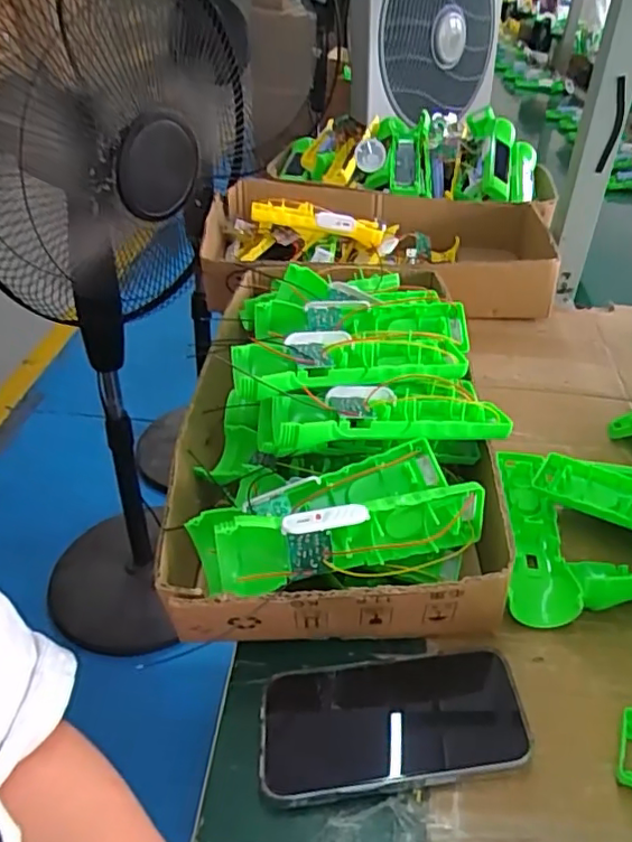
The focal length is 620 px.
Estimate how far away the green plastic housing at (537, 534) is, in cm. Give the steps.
Edge pixels: (535, 454), (548, 629)
True size ≈ 13.5 cm
Size in the image = √((548 − 535)² + (629 − 454)²) = 175 px
Depth = focal length × true size ÷ size in the image = 620 × 13.5 ÷ 175 = 47.8 cm
